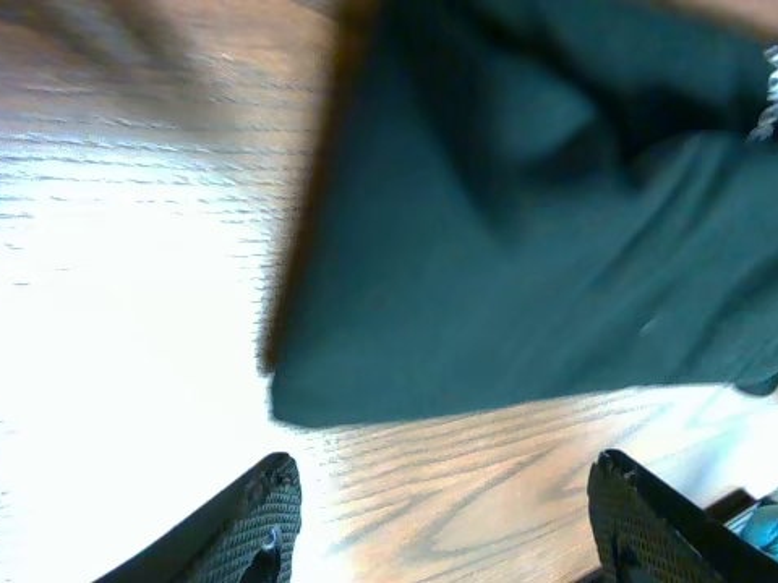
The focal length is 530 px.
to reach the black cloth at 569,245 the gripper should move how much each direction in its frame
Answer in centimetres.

4.1 cm right, 0.9 cm up and 9.5 cm forward, gripper frame.

